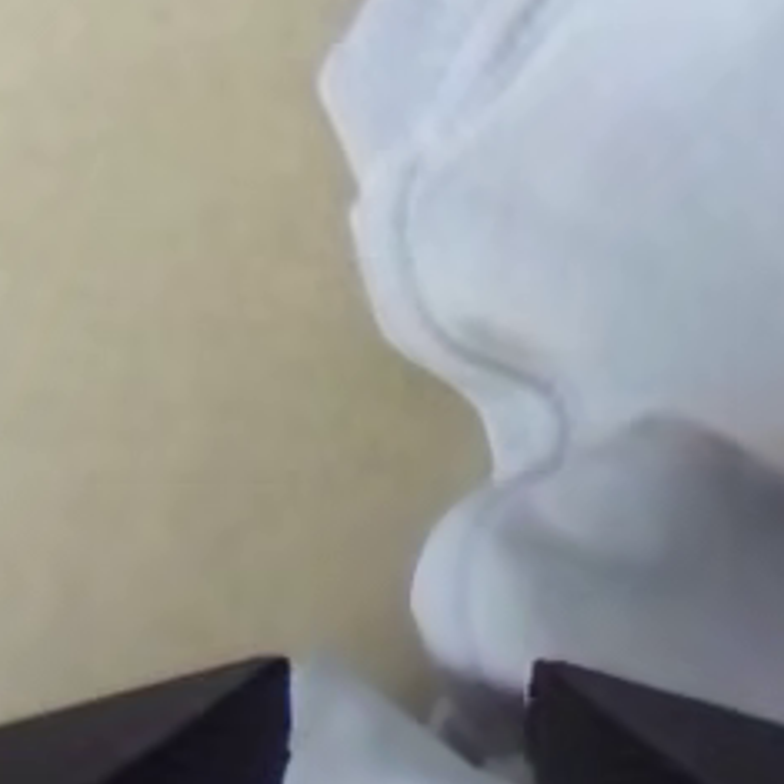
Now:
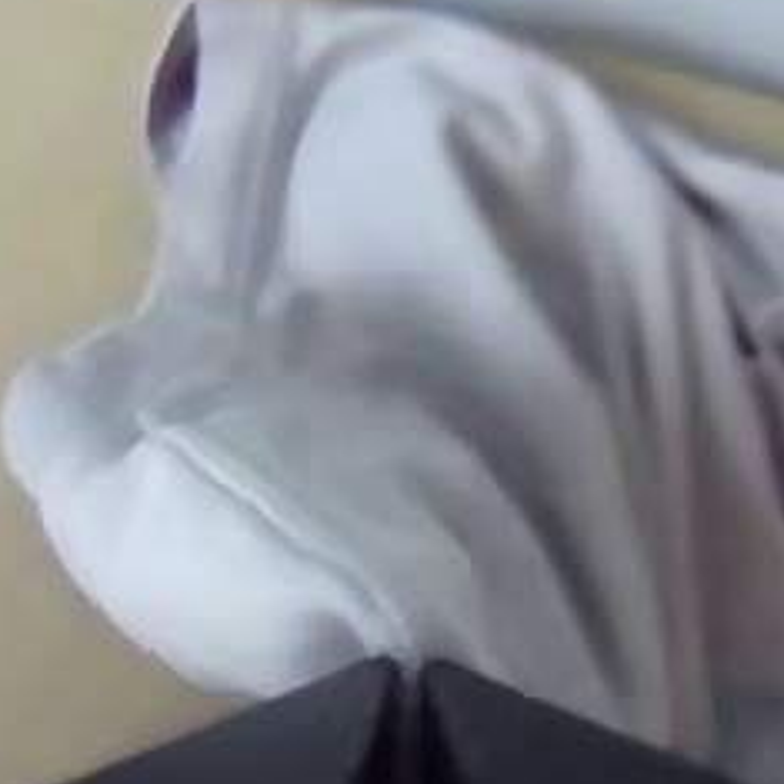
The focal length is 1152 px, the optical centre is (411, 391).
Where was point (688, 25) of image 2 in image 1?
out of view
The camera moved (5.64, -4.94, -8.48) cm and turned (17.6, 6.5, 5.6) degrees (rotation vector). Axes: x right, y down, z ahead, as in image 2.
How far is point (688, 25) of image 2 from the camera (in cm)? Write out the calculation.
Match in image 1: out of view, so can't triangulate
Depth by eye ≈ 37.4 cm
